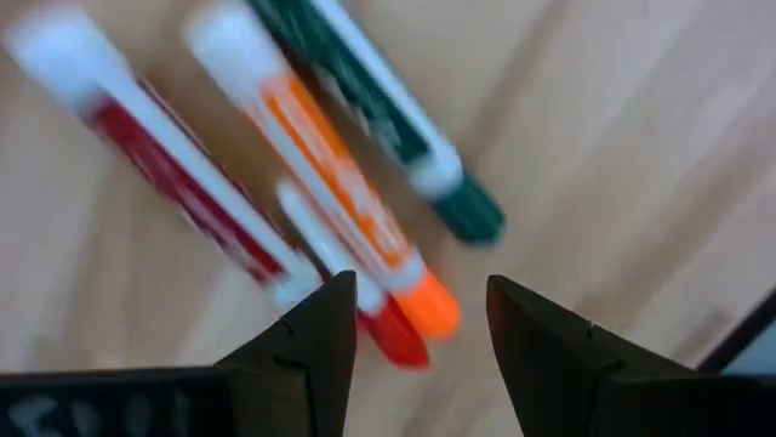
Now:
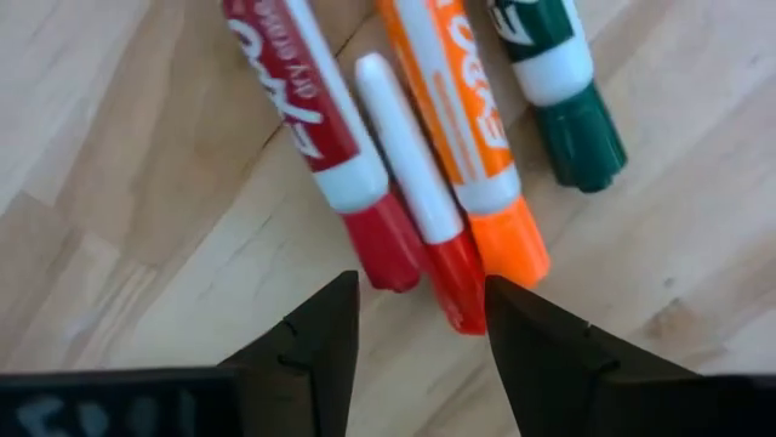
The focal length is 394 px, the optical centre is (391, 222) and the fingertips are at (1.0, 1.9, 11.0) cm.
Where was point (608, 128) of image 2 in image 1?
[483, 199]
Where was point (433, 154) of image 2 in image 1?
[351, 253]
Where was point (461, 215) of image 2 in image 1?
[385, 292]
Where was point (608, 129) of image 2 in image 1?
[483, 200]
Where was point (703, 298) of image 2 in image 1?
[606, 289]
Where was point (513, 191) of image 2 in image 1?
[420, 269]
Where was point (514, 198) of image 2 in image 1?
[422, 273]
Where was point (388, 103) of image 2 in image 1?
[308, 223]
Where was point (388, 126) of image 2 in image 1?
[312, 239]
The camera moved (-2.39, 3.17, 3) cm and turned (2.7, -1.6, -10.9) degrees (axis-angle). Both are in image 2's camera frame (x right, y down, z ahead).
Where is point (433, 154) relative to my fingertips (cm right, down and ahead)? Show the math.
Match in image 1: (351, 253)
Lens distortion: small
Corrected for the turn = (351, 253) rotated by (-2.7, 1.6, 10.9) degrees = (355, 264)
Shift in y = 264 - 154 = 110 px
Pixels from centre = 264 - 222 = 42 px
Depth = (focal length * move down - pixels from centre * move ahead) / shift = (394 * 3.17 - 42 * 3) / 110 = (1248.98 - 126) / 110 = 1122.98 / 110 = 10.2 cm
Right of the camera = (x - centre x) * depth / focal length = (433 - 391) * 10.2 / 394 = 1.1 cm
Down from the camera = (y - centre y) * depth / focal length = (154 - 222) * 10.2 / 394 = -1.8 cm
From the fingertips = (right, down, depth) - fingertips = (1.1, -1.8, 10.2) - (1.0, 1.9, 11.0) = (0.1, -3.7, -0.8) cm
Between the fingers? no
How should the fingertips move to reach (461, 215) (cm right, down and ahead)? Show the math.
Match in image 1: (385, 292)
Lens distortion: small
Corrected for the turn = (385, 292) rotated by (-2.7, 1.6, 10.9) degrees = (381, 310)
Shift in y = 310 - 215 = 95 px
Pixels from centre = 310 - 222 = 88 px
Depth = (focal length * move down - pixels from centre * move ahead) / shift = (394 * 3.17 - 88 * 3) / 95 = (1248.98 - 264) / 95 = 984.98 / 95 = 10.4 cm
Right of the camera = (x - centre x) * depth / focal length = (461 - 391) * 10.4 / 394 = 1.8 cm
Down from the camera = (y - centre y) * depth / focal length = (215 - 222) * 10.4 / 394 = -0.2 cm
From the fingertips = (right, down, depth) - fingertips = (1.8, -0.2, 10.4) - (1.0, 1.9, 11.0) = (0.8, -2.1, -0.6) cm
Between the fingers? no
